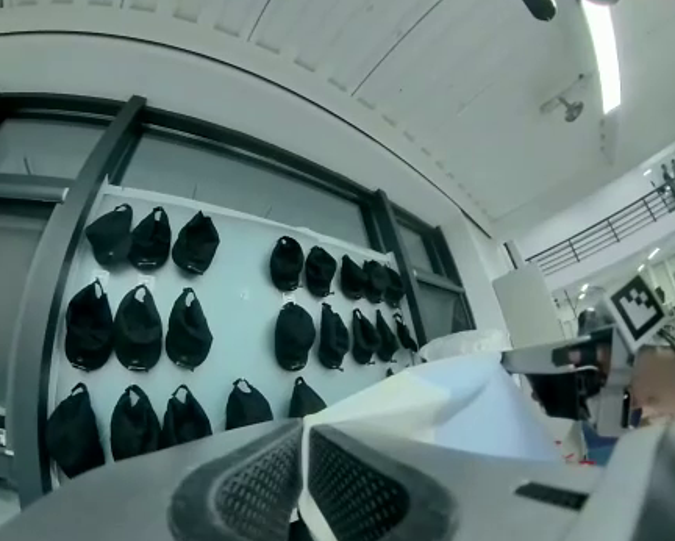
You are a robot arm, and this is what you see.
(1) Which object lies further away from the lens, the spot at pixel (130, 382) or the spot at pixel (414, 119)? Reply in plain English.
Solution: Of the spot at pixel (130, 382) and the spot at pixel (414, 119), the more distant from the viewpoint is the spot at pixel (414, 119).
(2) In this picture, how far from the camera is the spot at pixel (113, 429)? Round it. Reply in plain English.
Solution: The spot at pixel (113, 429) sits 0.3 metres from the camera.
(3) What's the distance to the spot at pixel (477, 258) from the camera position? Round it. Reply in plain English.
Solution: The image puts the spot at pixel (477, 258) at a depth of 2.1 metres.
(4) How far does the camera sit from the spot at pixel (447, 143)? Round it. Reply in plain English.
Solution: From the look of it, the spot at pixel (447, 143) is 1.9 metres from the camera.
